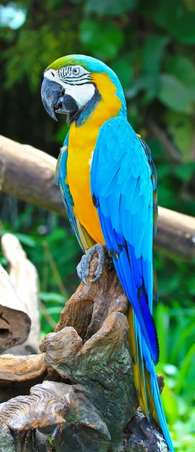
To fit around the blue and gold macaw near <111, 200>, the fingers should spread 0.15 m.
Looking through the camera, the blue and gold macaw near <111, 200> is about 1.30 m away.
